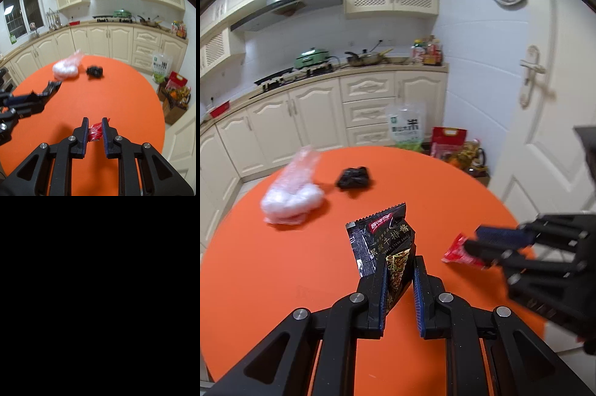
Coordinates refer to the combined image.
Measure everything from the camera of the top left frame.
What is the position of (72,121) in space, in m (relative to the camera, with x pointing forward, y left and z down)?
(0.190, 0.056, 0.051)

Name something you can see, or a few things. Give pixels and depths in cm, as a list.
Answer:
- small red wrapper (95,133): 11.2 cm

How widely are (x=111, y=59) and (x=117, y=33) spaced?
1192 millimetres

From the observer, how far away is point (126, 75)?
10.83 inches

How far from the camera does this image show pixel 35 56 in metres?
1.075

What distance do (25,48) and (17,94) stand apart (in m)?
1.129

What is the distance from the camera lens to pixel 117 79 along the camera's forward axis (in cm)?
26.7

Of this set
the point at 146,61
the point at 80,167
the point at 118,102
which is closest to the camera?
the point at 80,167

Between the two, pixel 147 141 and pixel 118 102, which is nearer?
pixel 147 141

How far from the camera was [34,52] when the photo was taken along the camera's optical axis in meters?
1.039

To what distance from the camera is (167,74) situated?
1.043 metres

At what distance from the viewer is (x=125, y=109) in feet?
0.651

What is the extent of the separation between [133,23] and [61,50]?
1372mm

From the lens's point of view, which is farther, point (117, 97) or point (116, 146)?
point (117, 97)

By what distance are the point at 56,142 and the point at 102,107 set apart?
0.126 m

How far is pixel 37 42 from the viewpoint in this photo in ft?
3.257

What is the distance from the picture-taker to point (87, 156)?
0.140 metres

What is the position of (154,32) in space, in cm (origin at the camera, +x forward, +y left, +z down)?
(83.7, -77.7, -87.6)
